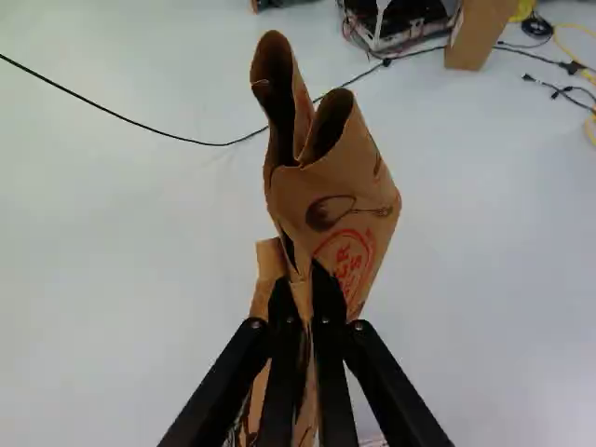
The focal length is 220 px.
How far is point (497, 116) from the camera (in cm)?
116.1
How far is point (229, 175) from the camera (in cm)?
115.7
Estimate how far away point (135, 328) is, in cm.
91.6
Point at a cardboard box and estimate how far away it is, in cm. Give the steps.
Position in the image: (480, 22)
Edges: (455, 24), (496, 39)
Size in pixels = √((496 − 455)² + (39 − 24)²) = 44 px
Physical size ≈ 23.6 cm
Depth = focal length × physical size / size in pixels = 220 × 23.6 / 44 = 118.0 cm
